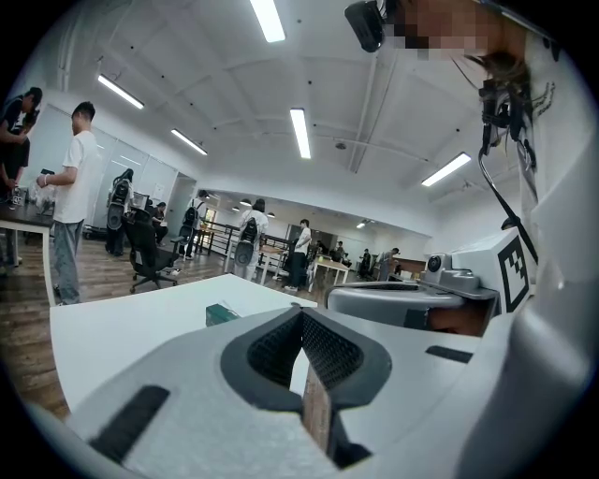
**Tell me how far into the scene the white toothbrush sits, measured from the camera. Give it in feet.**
not in view

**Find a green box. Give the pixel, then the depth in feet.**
(223, 313), 1.2 feet

